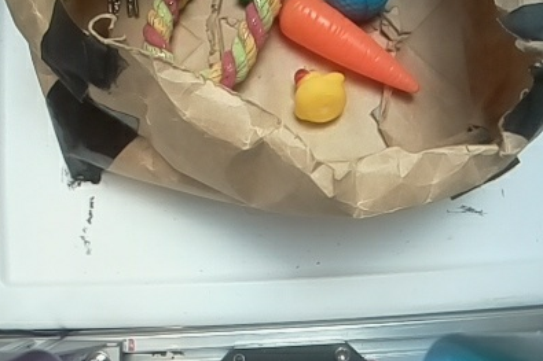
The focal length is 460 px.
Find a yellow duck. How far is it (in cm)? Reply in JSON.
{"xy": [320, 96], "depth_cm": 27.1}
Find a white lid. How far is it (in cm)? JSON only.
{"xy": [271, 260], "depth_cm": 28.1}
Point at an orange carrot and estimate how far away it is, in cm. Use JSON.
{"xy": [347, 44], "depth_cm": 27.0}
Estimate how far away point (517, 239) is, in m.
0.28
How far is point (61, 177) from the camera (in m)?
0.29
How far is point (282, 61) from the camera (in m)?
0.29
